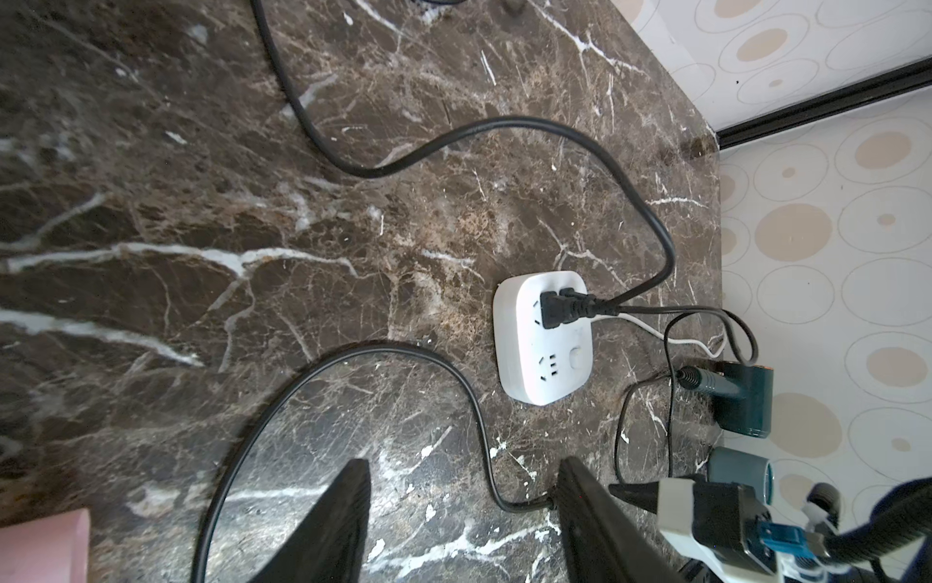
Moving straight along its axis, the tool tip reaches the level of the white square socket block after one hundred forty-seven millimetres.
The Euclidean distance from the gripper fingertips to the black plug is one hundred eighty-two millimetres.
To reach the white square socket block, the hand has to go right.
